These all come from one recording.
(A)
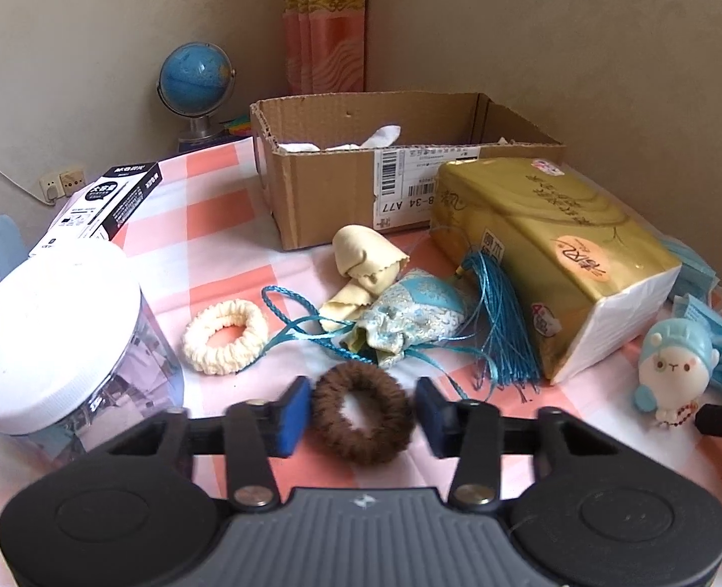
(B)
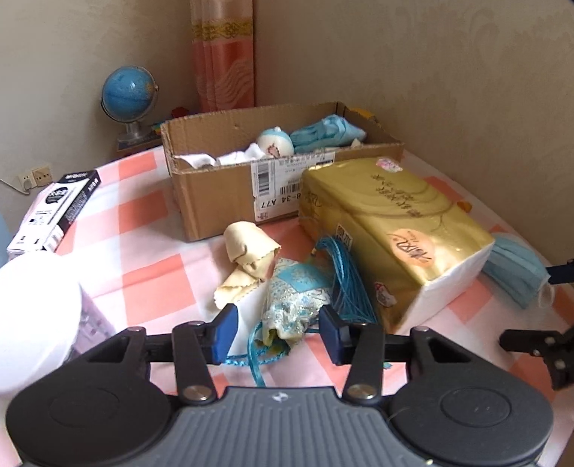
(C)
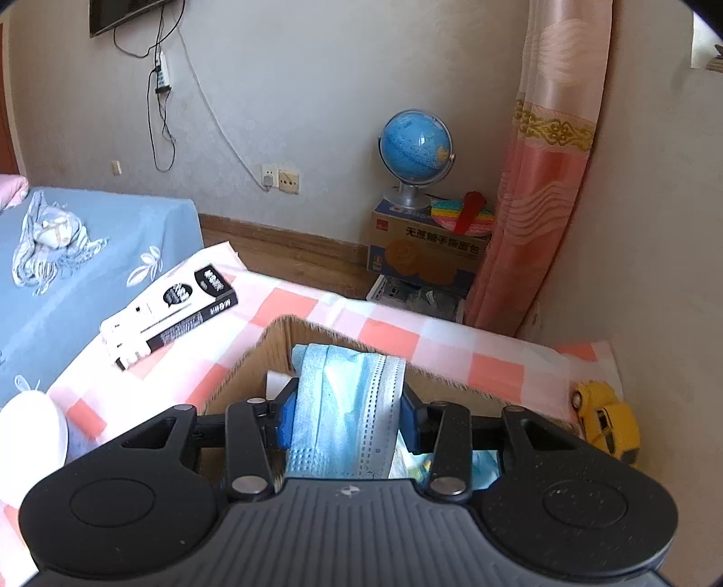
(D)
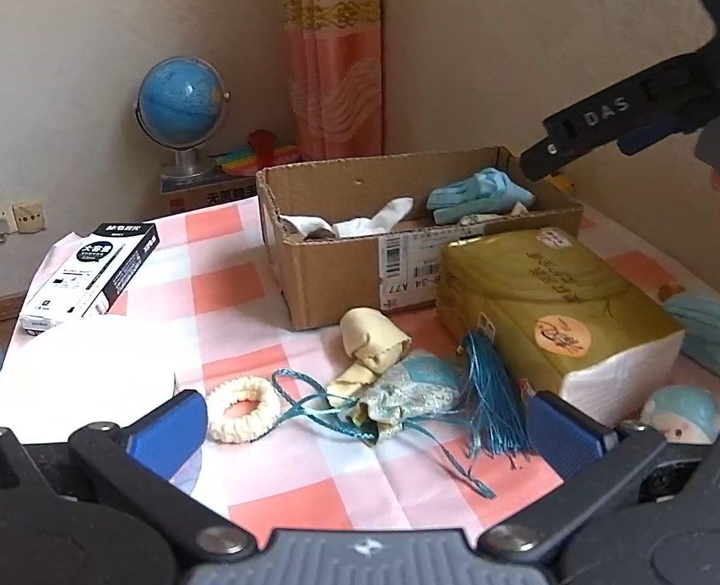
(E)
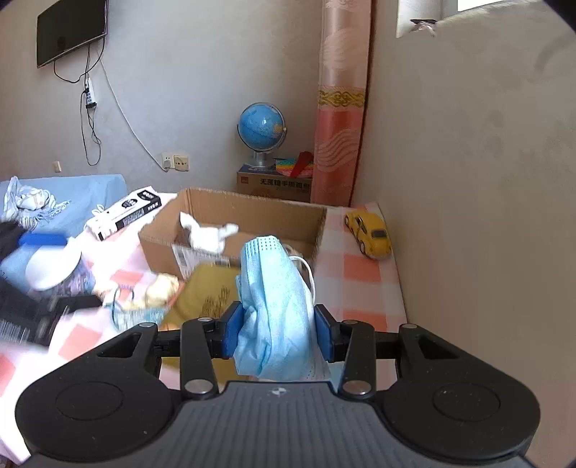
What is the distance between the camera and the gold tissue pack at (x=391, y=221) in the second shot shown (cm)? 16.9 centimetres
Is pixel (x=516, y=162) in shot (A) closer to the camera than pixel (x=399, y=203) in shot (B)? no
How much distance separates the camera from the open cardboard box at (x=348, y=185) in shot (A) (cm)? 21.9 centimetres
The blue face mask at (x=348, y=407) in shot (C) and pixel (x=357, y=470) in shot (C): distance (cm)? 2.4 centimetres
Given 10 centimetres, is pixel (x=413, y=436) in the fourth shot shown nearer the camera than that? no
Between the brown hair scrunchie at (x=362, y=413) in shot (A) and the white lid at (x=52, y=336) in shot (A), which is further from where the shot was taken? the brown hair scrunchie
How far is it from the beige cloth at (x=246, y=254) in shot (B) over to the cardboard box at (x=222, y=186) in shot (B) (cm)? 5.6 centimetres
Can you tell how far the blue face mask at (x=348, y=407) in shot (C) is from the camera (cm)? 11.9 centimetres
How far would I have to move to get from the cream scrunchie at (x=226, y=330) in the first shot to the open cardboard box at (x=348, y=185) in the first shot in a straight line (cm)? 11.0 centimetres
